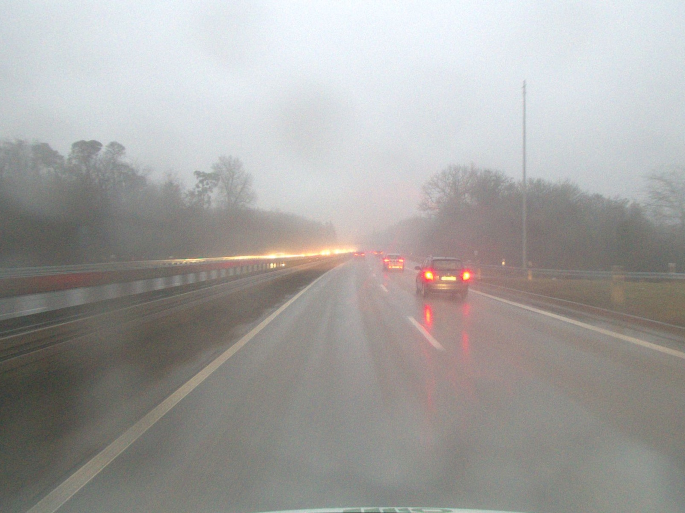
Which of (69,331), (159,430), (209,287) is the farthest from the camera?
(209,287)

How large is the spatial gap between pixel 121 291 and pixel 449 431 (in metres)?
6.95

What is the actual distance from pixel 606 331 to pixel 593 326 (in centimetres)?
101

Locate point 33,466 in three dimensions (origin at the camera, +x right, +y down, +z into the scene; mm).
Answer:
(-2179, 1415, 4953)

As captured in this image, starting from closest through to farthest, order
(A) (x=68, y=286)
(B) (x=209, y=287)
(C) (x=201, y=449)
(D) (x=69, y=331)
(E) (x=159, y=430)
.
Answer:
(C) (x=201, y=449), (E) (x=159, y=430), (D) (x=69, y=331), (A) (x=68, y=286), (B) (x=209, y=287)

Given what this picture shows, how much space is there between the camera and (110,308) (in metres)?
10.5

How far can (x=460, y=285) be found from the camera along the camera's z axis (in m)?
23.2

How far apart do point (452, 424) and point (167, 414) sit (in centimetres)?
274

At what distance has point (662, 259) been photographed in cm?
1412

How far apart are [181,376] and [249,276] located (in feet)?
51.0

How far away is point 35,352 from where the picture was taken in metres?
6.76

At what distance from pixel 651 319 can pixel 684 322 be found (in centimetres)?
71

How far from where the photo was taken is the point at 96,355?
9.85 metres

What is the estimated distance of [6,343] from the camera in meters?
7.09

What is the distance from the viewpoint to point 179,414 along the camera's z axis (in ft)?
22.1

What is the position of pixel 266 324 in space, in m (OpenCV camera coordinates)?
(-1.61, 1.39, 14.88)

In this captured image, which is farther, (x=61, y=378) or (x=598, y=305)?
(x=598, y=305)

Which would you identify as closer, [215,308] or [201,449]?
[201,449]

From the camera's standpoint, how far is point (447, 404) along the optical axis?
282 inches

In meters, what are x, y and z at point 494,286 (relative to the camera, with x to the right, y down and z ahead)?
(5.13, 0.96, 23.17)

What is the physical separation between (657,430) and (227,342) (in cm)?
732

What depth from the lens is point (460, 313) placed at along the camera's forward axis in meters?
23.2

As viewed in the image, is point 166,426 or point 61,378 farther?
point 61,378
